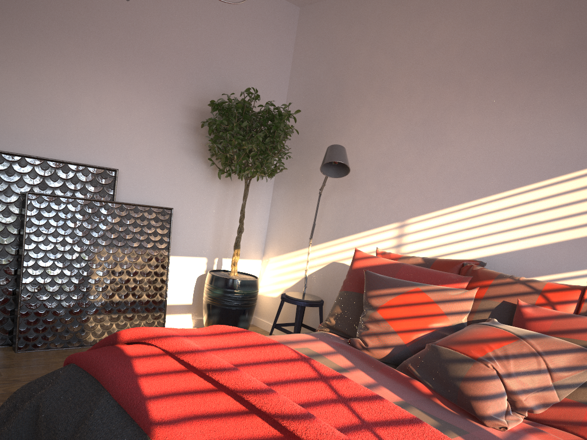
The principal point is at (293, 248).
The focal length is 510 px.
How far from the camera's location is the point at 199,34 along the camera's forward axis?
13.0 feet

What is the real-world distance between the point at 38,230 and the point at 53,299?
0.46 m

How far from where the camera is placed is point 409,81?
3597mm

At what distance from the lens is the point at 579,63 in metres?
2.76

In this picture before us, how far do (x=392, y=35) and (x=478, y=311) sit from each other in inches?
86.5

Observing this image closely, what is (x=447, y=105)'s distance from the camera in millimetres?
3356

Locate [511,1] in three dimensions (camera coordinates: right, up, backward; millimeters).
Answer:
(1314, 1490, -3067)

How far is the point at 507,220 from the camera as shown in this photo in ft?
9.89

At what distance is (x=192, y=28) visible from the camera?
391 centimetres

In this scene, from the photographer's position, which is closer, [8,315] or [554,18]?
[554,18]

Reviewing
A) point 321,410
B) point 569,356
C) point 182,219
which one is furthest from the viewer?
point 182,219

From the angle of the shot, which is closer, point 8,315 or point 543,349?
point 543,349

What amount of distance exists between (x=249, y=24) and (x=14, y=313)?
2.86m

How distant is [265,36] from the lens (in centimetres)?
434

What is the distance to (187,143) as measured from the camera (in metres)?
4.04

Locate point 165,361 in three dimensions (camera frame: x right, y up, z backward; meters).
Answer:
(-0.48, -0.42, -1.90)

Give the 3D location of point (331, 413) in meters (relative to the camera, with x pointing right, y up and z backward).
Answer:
(0.12, -0.52, -1.58)

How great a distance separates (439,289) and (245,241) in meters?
2.26

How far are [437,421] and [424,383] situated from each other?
0.36 meters

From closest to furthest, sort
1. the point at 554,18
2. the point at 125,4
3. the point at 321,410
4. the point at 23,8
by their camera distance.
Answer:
1. the point at 321,410
2. the point at 554,18
3. the point at 23,8
4. the point at 125,4

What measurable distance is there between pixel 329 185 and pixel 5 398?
2.67 metres

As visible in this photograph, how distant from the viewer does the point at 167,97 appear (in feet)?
12.7

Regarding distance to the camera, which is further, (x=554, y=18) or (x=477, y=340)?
(x=554, y=18)
